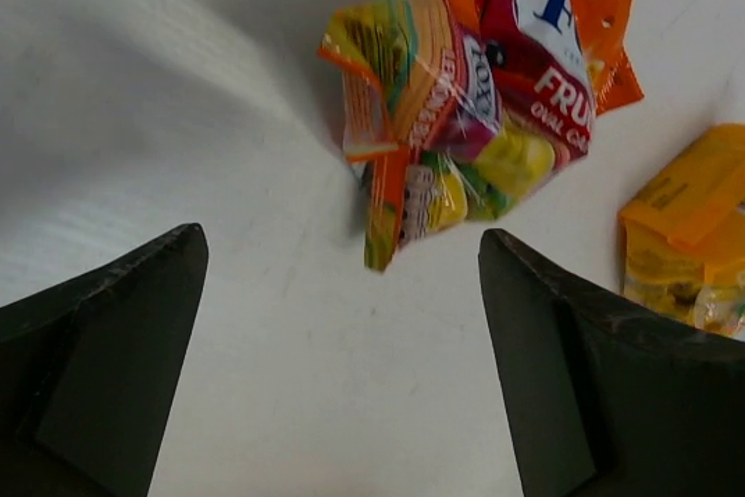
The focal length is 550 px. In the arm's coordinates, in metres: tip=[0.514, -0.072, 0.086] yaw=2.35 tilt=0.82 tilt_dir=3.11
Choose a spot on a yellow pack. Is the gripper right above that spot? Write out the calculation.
Yellow pack: at (717, 227)
Going straight down, the gripper lands at: (243, 179)
Error right in the picture ~ 0.283 m
Error up in the picture ~ -0.079 m
Picture right, in the arm's axes = (cos(yaw), sin(yaw)) = (cos(2.35), sin(2.35)) = (-0.703, 0.711)
Picture up, in the arm's axes = (-sin(yaw), cos(yaw)) = (-0.711, -0.703)
Move = error right * picture right + error up * picture up = 0.283 * (-0.703, 0.711) + (-0.079) * (-0.711, -0.703) = (-0.143, 0.257) m
New position = tip + move = (0.514, -0.072) + (-0.143, 0.257) = (0.371, 0.185) m
Length of the move = sqrt((-0.143)**2 + 0.257**2) = 0.294 m
Lined up (within 0.02 m)? 0.294 >= 0.02, so no
